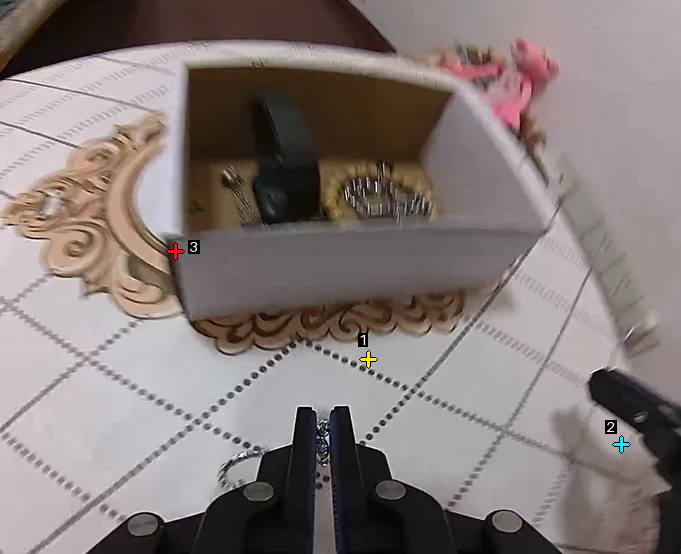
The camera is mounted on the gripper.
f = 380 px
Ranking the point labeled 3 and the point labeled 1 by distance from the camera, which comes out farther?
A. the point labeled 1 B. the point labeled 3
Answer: A.
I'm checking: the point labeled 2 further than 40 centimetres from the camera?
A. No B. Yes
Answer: A.
